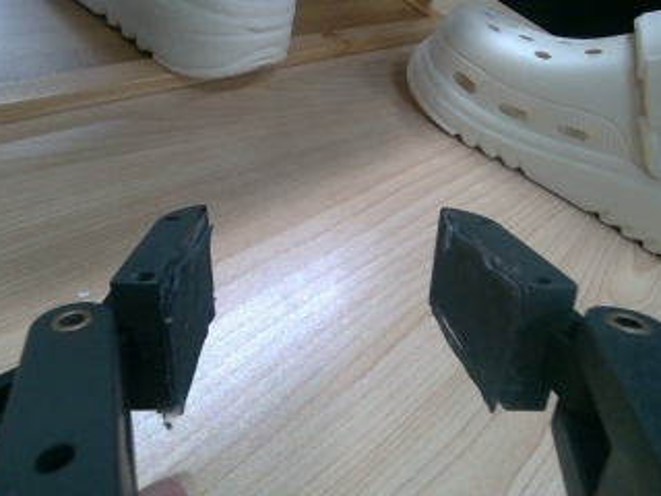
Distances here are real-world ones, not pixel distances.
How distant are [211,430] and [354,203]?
0.141 m

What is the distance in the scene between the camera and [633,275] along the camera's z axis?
0.940 feet

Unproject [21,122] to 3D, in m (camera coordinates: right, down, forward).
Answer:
(-0.153, -0.062, 0.210)

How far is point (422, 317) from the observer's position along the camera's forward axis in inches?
8.44

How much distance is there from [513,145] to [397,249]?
12.7 cm

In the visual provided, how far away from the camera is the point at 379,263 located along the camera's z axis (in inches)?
8.94

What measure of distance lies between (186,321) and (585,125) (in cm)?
28.1

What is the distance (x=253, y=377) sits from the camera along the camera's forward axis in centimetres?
17.0

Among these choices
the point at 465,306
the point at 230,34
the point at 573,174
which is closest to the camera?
the point at 465,306

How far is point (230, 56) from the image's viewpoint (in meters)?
0.245

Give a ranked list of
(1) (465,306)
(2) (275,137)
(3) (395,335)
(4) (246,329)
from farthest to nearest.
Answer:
(2) (275,137) → (3) (395,335) → (4) (246,329) → (1) (465,306)

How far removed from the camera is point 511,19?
1.025ft

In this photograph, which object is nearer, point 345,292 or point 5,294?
point 5,294

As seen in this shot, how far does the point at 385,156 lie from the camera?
0.285 metres

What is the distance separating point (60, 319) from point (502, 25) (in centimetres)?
32.2

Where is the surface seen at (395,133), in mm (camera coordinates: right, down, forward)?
(43, -77, 305)

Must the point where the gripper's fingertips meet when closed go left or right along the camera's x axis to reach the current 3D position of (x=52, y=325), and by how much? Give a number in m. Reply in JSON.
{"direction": "left", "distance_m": 0.041}

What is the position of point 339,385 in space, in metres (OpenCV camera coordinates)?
(0.003, 0.055, 0.179)

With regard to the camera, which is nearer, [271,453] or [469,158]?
[271,453]

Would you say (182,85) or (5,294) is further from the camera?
(182,85)

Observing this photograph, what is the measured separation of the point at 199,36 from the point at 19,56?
0.101 metres

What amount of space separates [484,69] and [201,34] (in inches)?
7.04

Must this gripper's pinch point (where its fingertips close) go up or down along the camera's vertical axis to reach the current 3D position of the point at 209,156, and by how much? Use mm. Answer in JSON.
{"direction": "up", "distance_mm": 45}

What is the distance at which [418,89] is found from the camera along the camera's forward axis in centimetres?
33.8

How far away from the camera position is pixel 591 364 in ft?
0.231

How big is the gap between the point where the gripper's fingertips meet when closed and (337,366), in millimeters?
93

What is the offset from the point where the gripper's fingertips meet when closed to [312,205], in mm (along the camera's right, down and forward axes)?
(-6, -18, 130)
